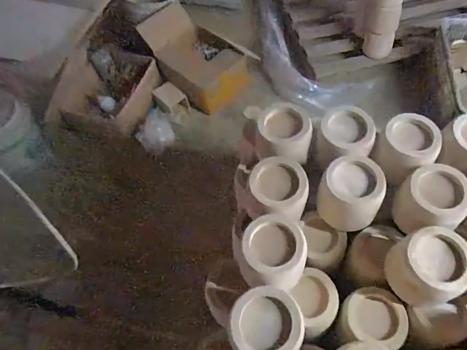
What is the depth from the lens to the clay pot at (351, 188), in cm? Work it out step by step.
Edges: (351, 154), (351, 232)
Real size parallel to the image plane ≈ 17.2 cm
Size in the image = 232 − 154 = 78 px
Focal length ≈ 350 px
Depth = focal length × real size ÷ size in the image = 350 × 17.2 ÷ 78 = 77.2 cm
